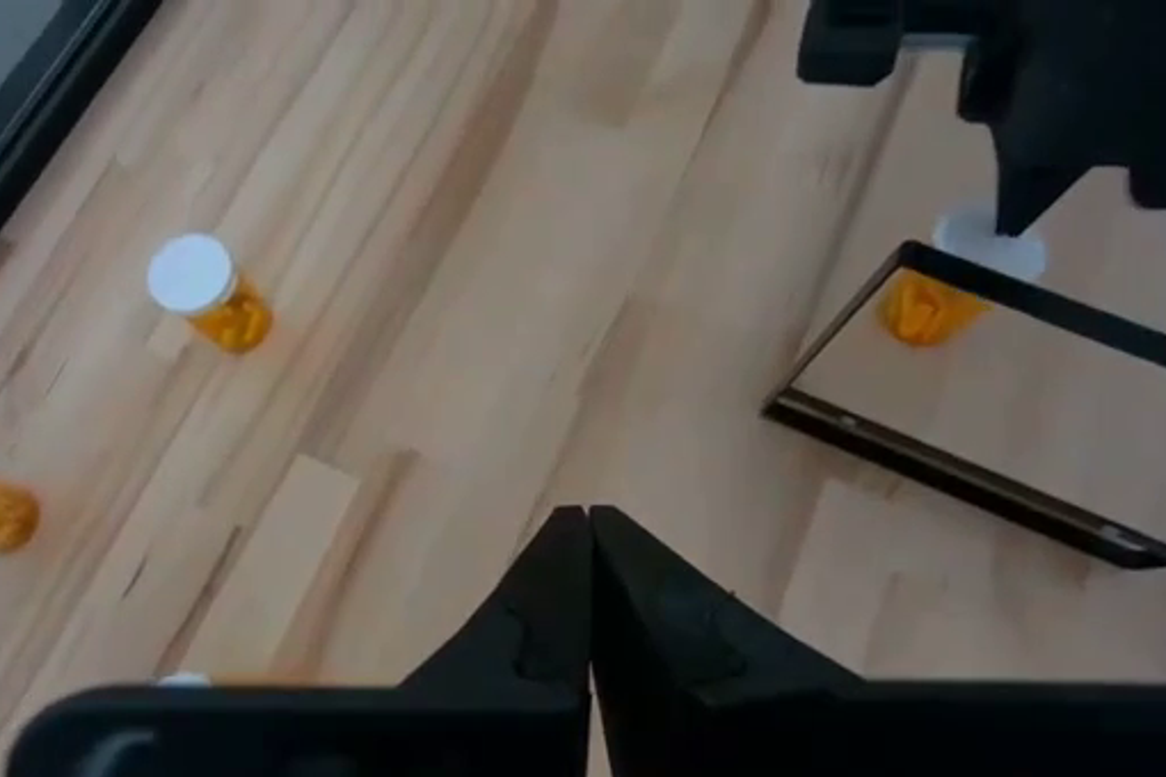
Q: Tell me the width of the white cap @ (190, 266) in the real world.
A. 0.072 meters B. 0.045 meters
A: B.
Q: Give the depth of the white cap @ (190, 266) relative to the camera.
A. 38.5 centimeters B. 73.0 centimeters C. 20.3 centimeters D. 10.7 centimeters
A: A.
